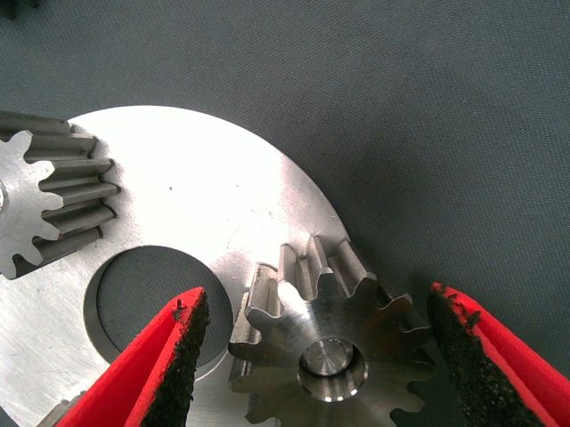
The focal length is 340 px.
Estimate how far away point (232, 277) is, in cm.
11.2
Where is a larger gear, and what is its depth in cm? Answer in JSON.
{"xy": [321, 349], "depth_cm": 8.9}
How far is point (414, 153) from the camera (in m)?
0.11
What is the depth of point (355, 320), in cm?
8.2
